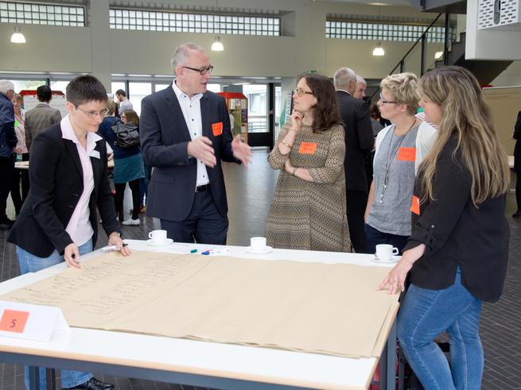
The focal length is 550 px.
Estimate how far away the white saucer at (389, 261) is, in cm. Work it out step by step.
Edges: (370, 258), (400, 259)
Physical span ≈ 12.0 cm
Span in pixels = √((400 − 370)² + (259 − 258)²) = 30 px
Distance = focal length × physical span / span in pixels = 550 × 12.0 / 30 = 220.0 cm
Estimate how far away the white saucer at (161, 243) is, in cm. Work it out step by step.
Edges: (146, 243), (173, 242)
Physical span ≈ 11.9 cm
Span in pixels = √((173 − 146)² + (243 − 242)²) = 27 px
Distance = focal length × physical span / span in pixels = 550 × 11.9 / 27 = 242.4 cm
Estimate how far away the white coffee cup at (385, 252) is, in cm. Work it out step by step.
Edges: (375, 252), (398, 252)
Physical span ≈ 9.7 cm
Span in pixels = 398 − 375 = 23 px
Distance = focal length × physical span / span in pixels = 550 × 9.7 / 23 = 232.0 cm
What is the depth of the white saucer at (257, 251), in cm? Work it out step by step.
Edges: (245, 250), (272, 250)
Physical span ≈ 11.6 cm
Span in pixels = 272 − 245 = 27 px
Distance = focal length × physical span / span in pixels = 550 × 11.6 / 27 = 236.3 cm
